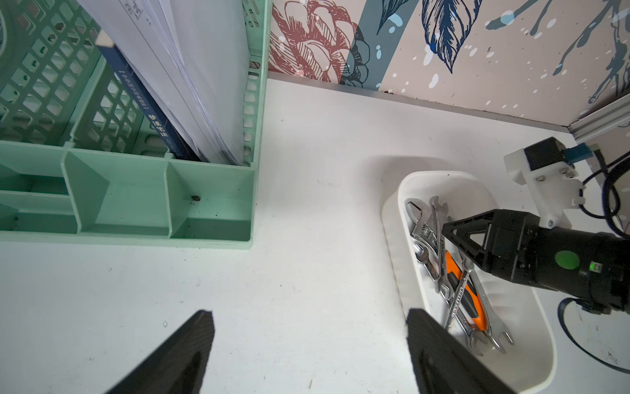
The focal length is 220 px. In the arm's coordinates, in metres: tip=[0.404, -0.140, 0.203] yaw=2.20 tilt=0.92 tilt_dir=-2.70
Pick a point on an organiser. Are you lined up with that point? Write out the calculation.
Organiser: pixel (95, 184)
Where the gripper would land if it went straight down: (272, 306)
Error right in the picture ≈ -0.196 m
Error up in the picture ≈ 0.110 m
Picture right, in the arm's axes = (cos(yaw), sin(yaw)) = (cos(2.20), sin(2.20)) = (-0.589, 0.808)
Picture up, in the arm's axes = (-sin(yaw), cos(yaw)) = (-0.808, -0.589)
Move = error right × picture right + error up × picture up = -0.196 × (-0.589, 0.808) + 0.110 × (-0.808, -0.589) = (0.027, -0.223) m
Target = tip + move = (0.404, -0.140) + (0.027, -0.223) = (0.431, -0.363) m
Length of the move = √(0.027² + (-0.223)²) = 0.225 m
Lined up (within 0.02 m)? 0.225 ≥ 0.02, so no
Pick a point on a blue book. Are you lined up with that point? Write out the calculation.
Blue book: pixel (178, 146)
Where the gripper would land if it went straight down: (272, 306)
Error right in the picture ≈ -0.108 m
Error up in the picture ≈ 0.133 m
Picture right, in the arm's axes = (cos(yaw), sin(yaw)) = (cos(2.20), sin(2.20)) = (-0.589, 0.808)
Picture up, in the arm's axes = (-sin(yaw), cos(yaw)) = (-0.808, -0.589)
Move = error right × picture right + error up × picture up = -0.108 × (-0.589, 0.808) + 0.133 × (-0.808, -0.589) = (-0.044, -0.166) m
Target = tip + move = (0.404, -0.140) + (-0.044, -0.166) = (0.360, -0.306) m
Length of the move = √((-0.044)² + (-0.166)²) = 0.172 m
Lined up (within 0.02 m)? 0.172 ≥ 0.02, so no
